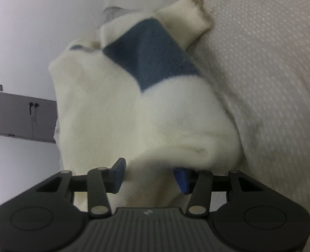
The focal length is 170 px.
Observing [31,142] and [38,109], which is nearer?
[38,109]

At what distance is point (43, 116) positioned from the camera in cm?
170.2

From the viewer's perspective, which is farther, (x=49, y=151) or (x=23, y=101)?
(x=49, y=151)

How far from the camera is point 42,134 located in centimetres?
200.1

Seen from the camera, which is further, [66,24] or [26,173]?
[26,173]

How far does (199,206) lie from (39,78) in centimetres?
169.3

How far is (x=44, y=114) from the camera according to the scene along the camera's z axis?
1.679m

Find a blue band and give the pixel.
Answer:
[153, 57]

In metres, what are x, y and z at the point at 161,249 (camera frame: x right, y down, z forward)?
(0.002, 0.037, 0.041)

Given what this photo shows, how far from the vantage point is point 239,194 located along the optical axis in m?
0.064

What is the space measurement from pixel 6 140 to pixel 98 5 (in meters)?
2.196

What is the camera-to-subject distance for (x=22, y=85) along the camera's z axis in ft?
4.064

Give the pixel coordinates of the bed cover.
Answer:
[270, 62]

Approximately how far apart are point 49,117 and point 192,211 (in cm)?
211.8

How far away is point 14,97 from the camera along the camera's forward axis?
129.2cm

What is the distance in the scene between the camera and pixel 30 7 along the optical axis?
2.302 ft

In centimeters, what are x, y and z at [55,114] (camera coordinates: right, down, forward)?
(-117.5, -13.2, 174.8)

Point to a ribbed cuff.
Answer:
[193, 12]

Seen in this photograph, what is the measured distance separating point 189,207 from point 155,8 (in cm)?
36.6

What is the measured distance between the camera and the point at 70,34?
1032 millimetres
